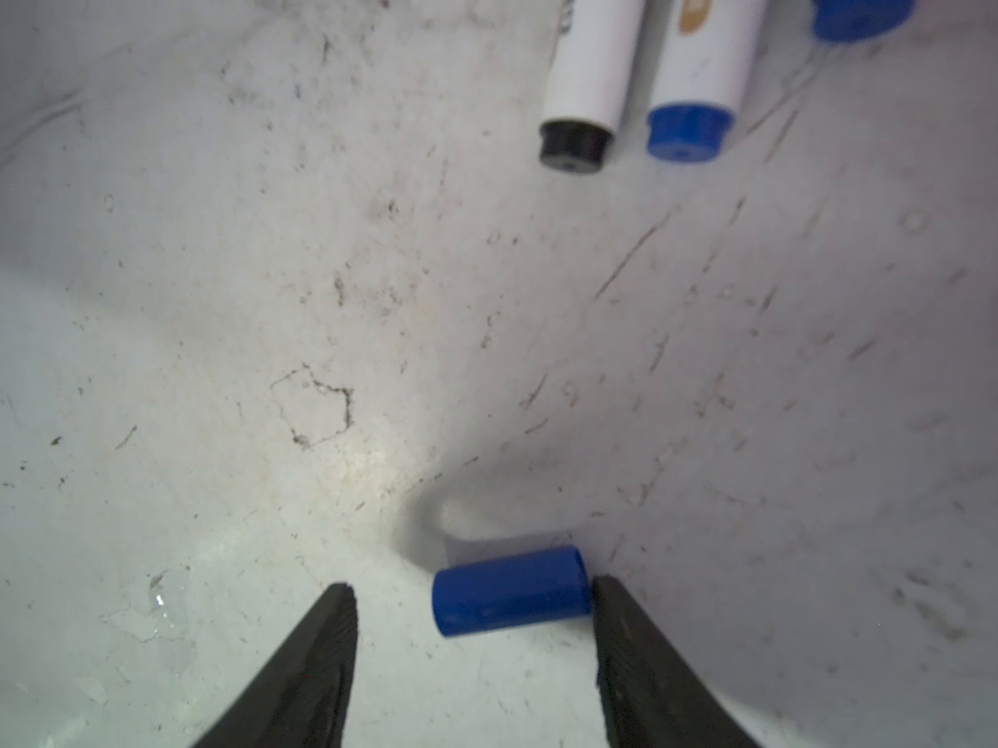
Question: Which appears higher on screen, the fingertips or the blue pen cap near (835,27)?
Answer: the blue pen cap near (835,27)

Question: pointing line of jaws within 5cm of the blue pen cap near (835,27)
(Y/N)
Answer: N

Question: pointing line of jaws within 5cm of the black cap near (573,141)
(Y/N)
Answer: N

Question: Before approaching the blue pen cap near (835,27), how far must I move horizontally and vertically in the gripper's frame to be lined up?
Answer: 5.8cm to the right, then 10.2cm up

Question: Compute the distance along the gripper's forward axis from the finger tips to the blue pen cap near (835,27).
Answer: 1.8cm

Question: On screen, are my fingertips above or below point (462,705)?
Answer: above

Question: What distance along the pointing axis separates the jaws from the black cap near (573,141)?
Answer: 2.0cm

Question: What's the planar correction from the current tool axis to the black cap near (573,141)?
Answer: 1.9cm to the right, then 8.7cm up

